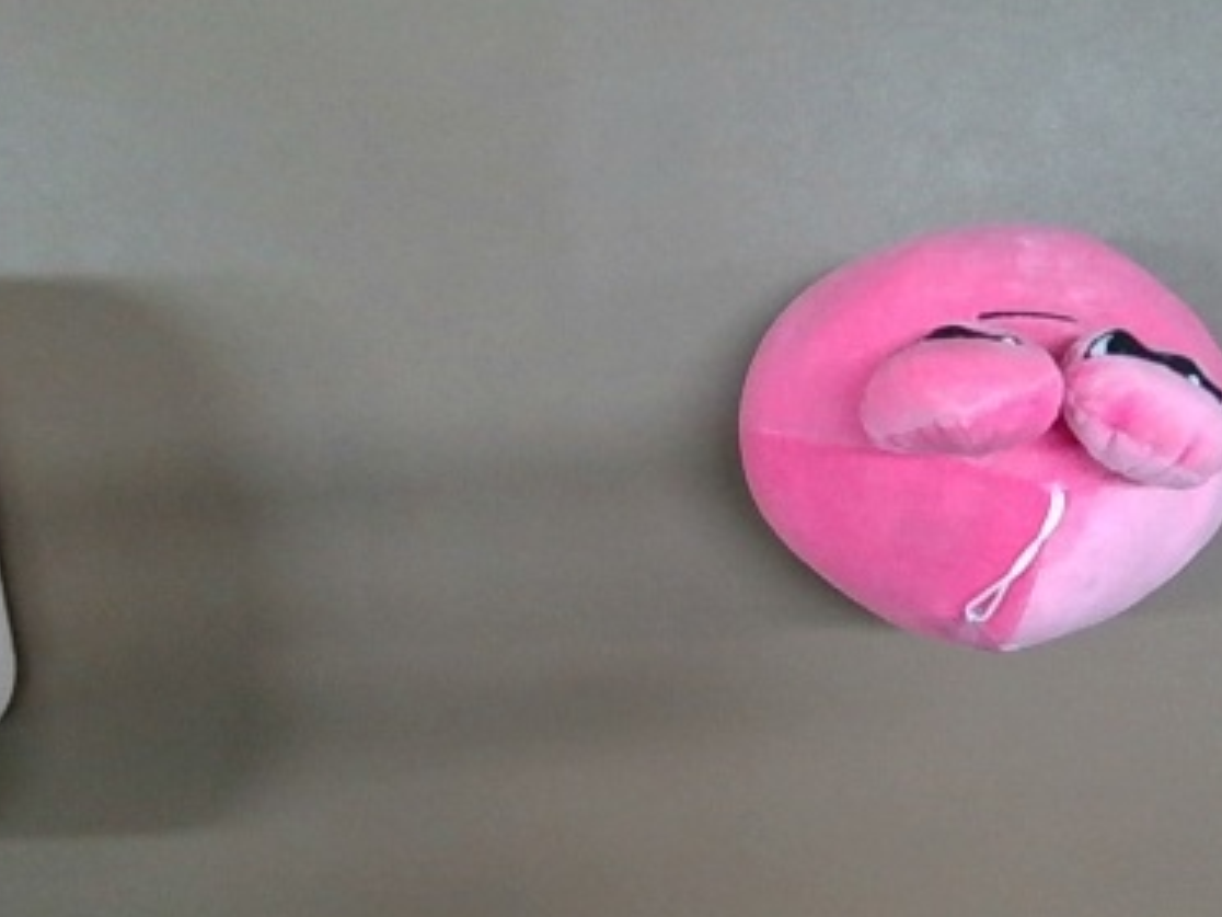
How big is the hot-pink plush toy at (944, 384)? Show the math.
Real size ~ 15.6 cm
Edges: (833, 273), (1149, 589)
Size in pixels = sqrt((1149 - 833)**2 + (589 - 273)**2) = 447 px
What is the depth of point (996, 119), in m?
0.51
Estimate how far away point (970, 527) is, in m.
0.42
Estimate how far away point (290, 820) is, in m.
0.60
